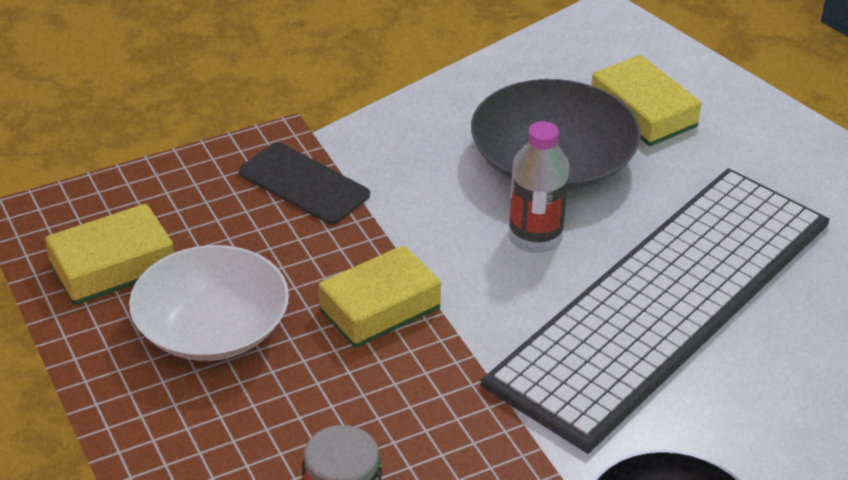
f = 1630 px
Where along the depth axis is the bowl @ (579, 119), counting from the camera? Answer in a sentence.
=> Relative to the camera, the bowl @ (579, 119) sits at a depth of 1.88 metres.
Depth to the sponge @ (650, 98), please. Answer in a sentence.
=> The sponge @ (650, 98) lies at roughly 1.87 metres from the camera.
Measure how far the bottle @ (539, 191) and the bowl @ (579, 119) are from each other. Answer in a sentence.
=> From the bottle @ (539, 191) to the bowl @ (579, 119) it is 0.23 metres.
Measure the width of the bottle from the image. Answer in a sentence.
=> From the image, the width of the bottle is estimated at 0.06 metres.
